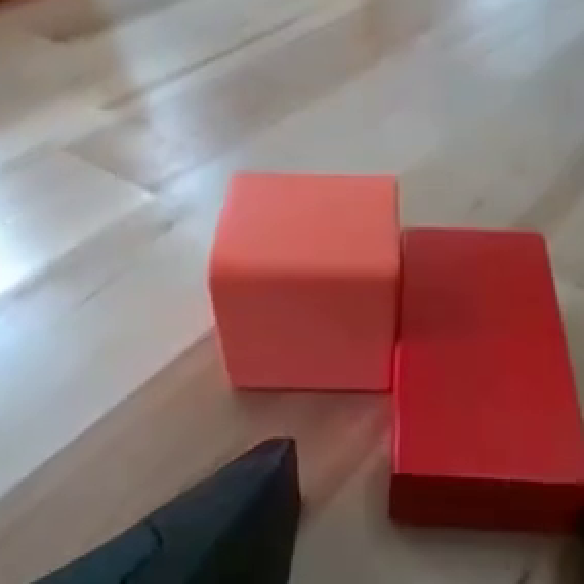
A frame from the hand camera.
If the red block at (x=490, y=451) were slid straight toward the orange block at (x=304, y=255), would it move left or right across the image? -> left
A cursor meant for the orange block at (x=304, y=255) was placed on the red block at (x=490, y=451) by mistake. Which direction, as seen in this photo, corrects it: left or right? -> left
